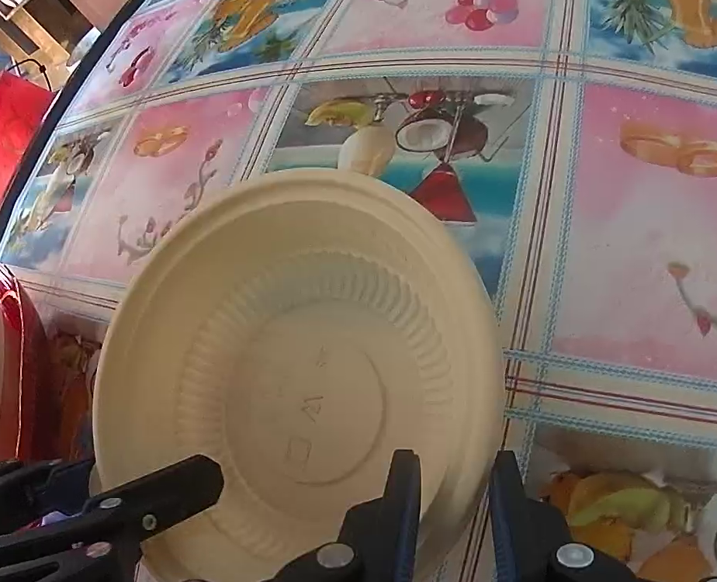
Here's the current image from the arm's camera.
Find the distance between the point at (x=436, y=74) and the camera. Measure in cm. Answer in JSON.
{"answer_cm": 21.1}
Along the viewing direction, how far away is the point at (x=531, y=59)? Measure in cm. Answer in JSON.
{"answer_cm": 19.6}
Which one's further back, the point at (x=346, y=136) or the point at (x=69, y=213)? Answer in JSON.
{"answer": "point at (x=69, y=213)"}
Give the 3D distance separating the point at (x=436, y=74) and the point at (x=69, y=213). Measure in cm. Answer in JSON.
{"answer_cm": 26.2}
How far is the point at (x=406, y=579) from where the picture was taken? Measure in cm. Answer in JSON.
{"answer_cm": 7.1}
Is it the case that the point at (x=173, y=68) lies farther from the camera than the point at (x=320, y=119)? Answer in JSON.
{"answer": true}
